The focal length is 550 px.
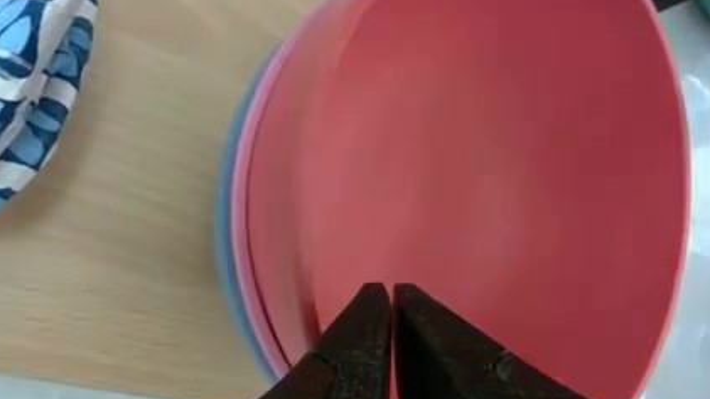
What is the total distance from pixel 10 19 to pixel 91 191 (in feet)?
0.255

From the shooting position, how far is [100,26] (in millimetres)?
198

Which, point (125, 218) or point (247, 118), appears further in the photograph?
point (125, 218)

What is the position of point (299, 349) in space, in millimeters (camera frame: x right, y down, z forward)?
(-11, 30, 107)

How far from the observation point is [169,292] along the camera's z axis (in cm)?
20.0

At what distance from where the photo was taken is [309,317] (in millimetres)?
104

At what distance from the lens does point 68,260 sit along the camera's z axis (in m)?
0.182

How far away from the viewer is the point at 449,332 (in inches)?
3.20

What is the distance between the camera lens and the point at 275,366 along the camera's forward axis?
122 millimetres

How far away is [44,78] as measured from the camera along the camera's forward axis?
13.2 cm

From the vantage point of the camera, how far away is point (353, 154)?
0.173 meters

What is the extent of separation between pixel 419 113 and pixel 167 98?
0.096m

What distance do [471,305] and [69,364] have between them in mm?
140

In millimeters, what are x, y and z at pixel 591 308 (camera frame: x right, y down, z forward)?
(81, 38, 188)

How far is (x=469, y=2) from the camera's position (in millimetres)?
162

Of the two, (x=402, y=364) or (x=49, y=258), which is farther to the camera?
(x=49, y=258)

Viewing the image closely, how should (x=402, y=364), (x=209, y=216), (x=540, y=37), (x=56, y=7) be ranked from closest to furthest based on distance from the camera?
(x=402, y=364) < (x=56, y=7) < (x=540, y=37) < (x=209, y=216)

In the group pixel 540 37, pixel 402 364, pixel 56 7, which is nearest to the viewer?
pixel 402 364

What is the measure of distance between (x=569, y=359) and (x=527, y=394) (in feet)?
0.437

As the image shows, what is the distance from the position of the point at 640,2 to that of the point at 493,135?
0.059m

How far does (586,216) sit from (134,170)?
0.164 metres

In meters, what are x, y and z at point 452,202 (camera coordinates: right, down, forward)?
(0.035, 0.001, 0.197)

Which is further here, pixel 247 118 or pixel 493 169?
pixel 493 169
